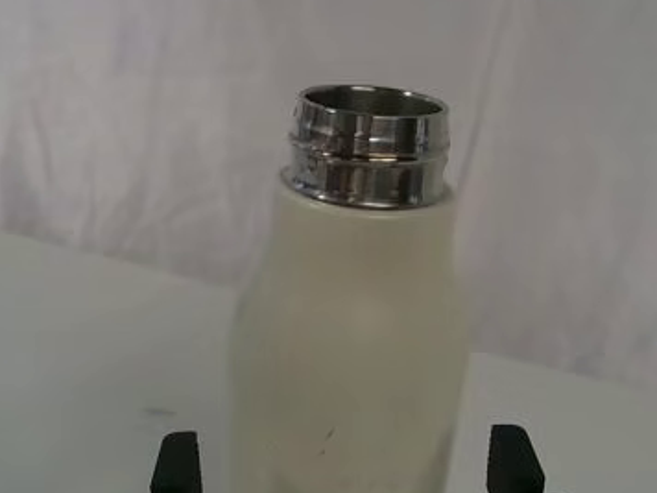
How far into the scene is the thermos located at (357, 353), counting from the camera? 163 mm.
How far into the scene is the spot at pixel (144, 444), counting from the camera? 400 mm.
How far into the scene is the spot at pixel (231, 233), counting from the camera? 639 mm.
